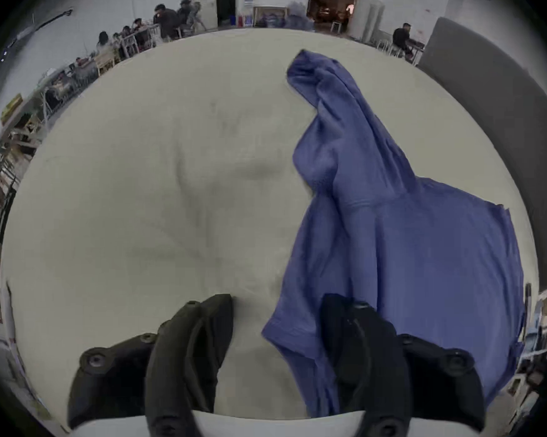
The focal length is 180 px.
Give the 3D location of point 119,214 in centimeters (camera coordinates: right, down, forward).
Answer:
(-13.8, -0.4, 11.9)

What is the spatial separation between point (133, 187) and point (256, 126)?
132 mm

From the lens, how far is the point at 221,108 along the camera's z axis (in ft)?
0.572

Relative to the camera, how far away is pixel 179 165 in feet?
0.457

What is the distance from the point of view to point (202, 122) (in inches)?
6.42

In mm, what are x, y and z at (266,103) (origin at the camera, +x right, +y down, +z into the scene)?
(-9, -131, 175)

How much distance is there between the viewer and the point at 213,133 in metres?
0.155

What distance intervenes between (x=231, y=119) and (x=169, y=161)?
0.076 m

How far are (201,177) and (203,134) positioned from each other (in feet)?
0.179

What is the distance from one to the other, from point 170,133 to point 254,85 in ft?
0.428

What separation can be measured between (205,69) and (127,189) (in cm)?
27.7

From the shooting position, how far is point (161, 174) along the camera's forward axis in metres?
0.135

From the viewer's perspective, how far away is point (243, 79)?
209mm

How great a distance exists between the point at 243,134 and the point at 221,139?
22 millimetres

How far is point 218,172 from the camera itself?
139mm

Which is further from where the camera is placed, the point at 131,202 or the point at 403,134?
the point at 403,134

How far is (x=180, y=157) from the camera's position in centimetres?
14.2

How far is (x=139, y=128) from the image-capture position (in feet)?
0.541

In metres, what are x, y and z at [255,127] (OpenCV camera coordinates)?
(-0.018, -0.090, 0.159)
